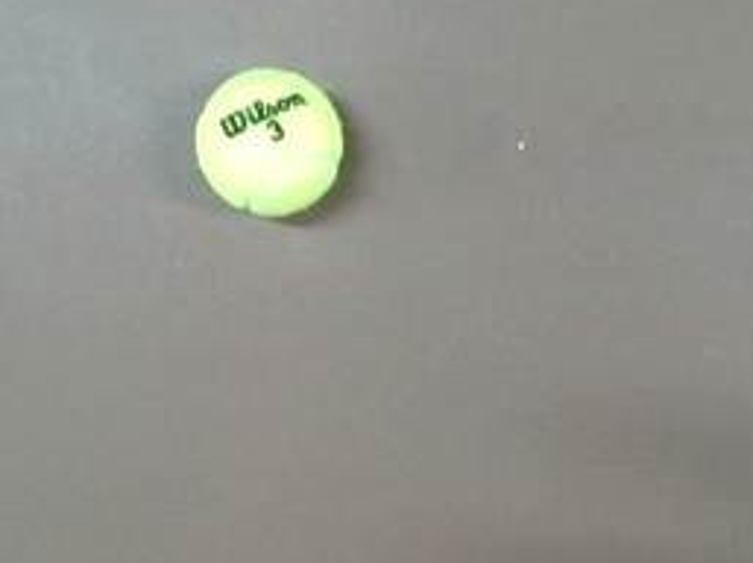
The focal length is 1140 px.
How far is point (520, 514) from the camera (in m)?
0.591
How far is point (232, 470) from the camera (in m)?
0.588
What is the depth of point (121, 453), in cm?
58.7
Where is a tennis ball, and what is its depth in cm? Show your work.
Pixel: (268, 133)
Endpoints: (197, 142), (344, 142)
Size in the image = 344 - 197 = 147 px
Real size ≈ 6.7 cm
Depth = focal length × real size / size in the image = 1140 × 6.7 / 147 = 52.0 cm
